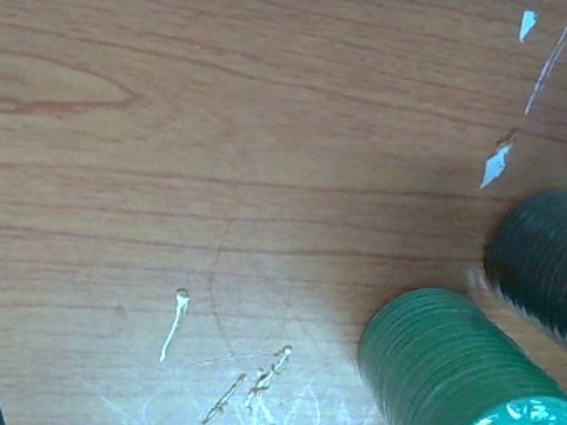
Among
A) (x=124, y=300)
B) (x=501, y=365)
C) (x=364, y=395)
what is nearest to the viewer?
(x=501, y=365)

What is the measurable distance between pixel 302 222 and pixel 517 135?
0.07m

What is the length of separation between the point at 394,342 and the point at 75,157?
0.09 meters

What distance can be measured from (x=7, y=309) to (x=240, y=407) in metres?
0.07

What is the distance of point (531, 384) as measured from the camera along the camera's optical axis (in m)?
0.14

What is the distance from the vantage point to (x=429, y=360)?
15.3 cm

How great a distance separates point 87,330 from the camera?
164mm

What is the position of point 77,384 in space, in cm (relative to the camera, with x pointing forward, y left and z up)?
(16.7, 5.2, -4.3)

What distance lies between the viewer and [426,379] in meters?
0.15

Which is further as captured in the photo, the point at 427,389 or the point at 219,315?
the point at 219,315

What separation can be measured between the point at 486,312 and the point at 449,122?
0.06m

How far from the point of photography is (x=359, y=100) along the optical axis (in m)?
0.17

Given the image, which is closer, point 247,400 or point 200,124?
point 200,124

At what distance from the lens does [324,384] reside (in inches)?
7.22

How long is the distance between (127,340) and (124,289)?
1.4 cm

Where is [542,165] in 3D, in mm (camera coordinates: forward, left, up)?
(183, -74, 13)

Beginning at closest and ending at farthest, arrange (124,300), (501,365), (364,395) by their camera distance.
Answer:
1. (501,365)
2. (124,300)
3. (364,395)

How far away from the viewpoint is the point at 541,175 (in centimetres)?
18.3

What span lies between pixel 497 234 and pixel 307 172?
0.06 meters

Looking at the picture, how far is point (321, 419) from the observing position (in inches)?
7.32

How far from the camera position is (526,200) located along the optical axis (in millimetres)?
182

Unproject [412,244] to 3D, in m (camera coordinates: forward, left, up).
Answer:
(0.179, -0.036, -0.009)

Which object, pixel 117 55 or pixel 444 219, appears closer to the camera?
pixel 117 55
